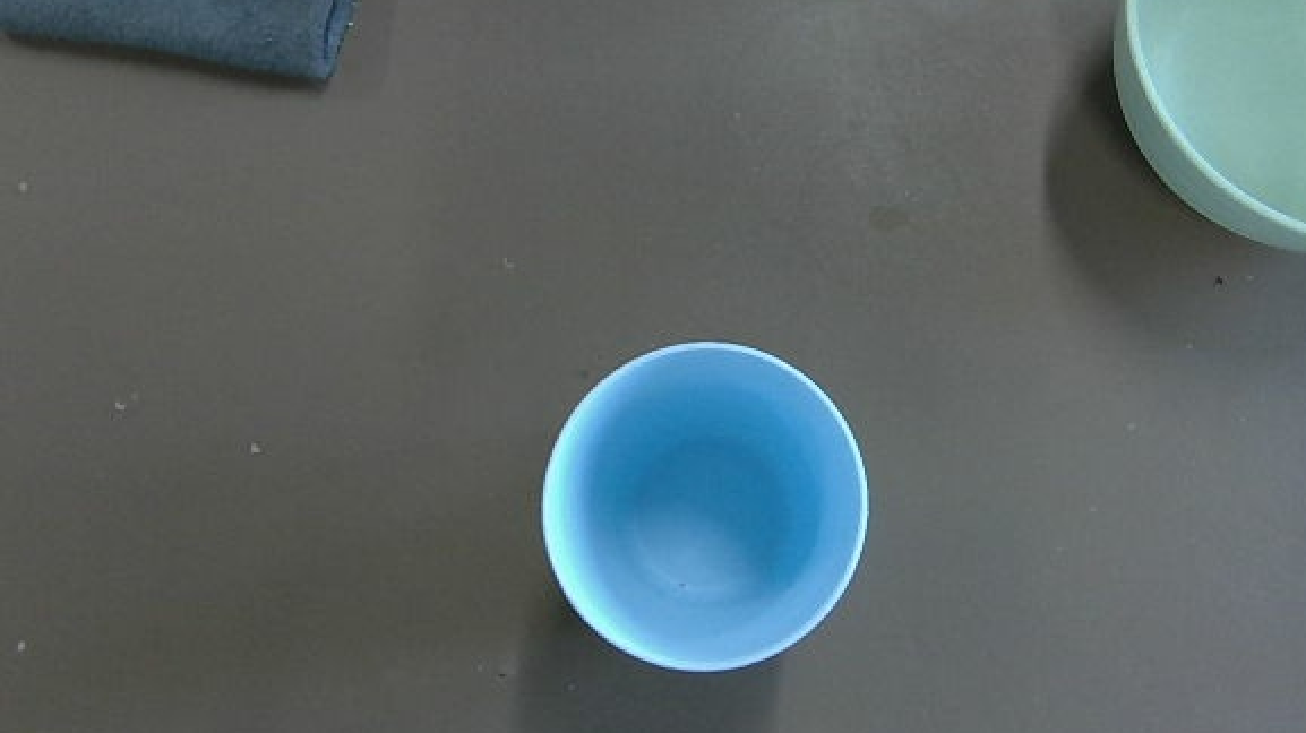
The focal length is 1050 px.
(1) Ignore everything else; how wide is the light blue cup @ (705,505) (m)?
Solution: Probably around 0.077 meters.
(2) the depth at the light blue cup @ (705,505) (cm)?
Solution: About 32.8 centimeters from the camera.
